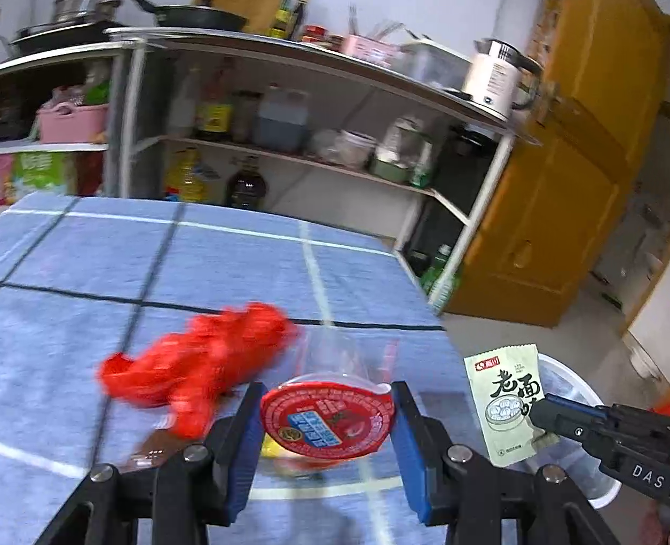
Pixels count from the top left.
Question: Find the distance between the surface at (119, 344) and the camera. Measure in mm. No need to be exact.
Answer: 199

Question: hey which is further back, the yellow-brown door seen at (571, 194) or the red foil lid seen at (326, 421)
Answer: yellow-brown door

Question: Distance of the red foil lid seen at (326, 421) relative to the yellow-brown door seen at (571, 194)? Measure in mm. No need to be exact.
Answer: 1358

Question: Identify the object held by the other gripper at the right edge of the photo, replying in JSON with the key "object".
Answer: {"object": "small pale green packet with Chinese writing"}

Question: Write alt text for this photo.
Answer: A black and blue gripper holds a clear cup with a red lid over a blue table, with cluttered kitchen shelves and a wooden door behind.

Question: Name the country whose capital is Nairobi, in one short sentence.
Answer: Nairobi is the capital of Kenya.

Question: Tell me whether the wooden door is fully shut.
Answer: No, it's open.

